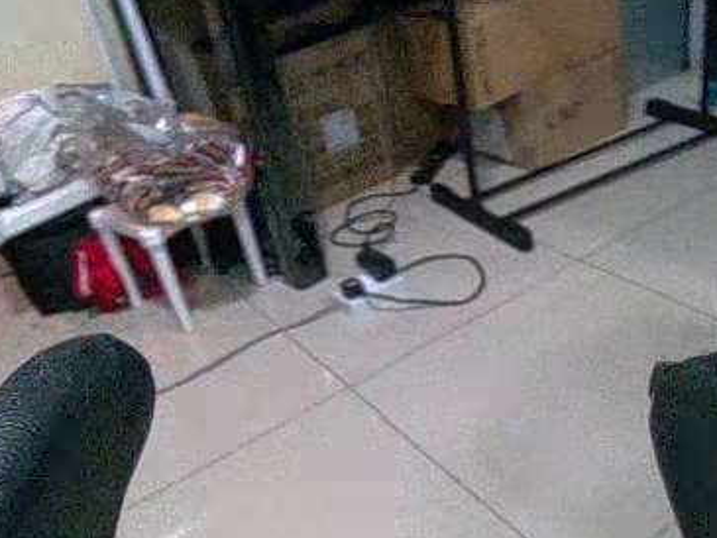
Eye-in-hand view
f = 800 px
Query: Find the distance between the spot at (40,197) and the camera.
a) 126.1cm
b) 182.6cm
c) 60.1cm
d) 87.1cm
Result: b
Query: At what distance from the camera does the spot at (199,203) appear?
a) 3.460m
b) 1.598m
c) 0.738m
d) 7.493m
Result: b
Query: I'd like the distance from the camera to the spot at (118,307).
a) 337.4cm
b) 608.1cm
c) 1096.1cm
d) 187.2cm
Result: d
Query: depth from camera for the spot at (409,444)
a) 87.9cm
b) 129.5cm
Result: b
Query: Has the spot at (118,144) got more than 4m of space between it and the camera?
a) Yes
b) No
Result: b
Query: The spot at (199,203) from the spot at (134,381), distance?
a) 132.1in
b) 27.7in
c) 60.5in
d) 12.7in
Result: c
